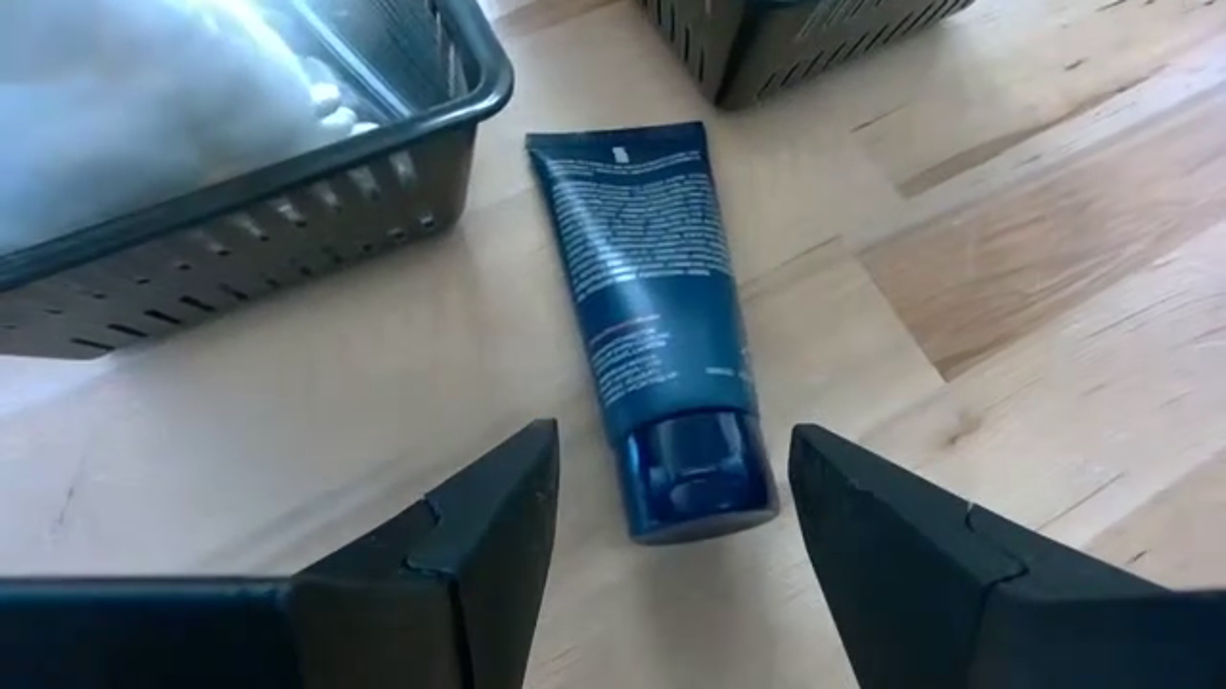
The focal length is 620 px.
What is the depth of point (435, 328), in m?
0.14
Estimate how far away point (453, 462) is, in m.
0.13
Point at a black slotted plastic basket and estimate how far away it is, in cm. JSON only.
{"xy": [104, 288], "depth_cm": 10.2}
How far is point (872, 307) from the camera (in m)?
0.15
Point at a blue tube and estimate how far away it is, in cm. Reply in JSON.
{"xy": [627, 184], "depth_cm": 14.8}
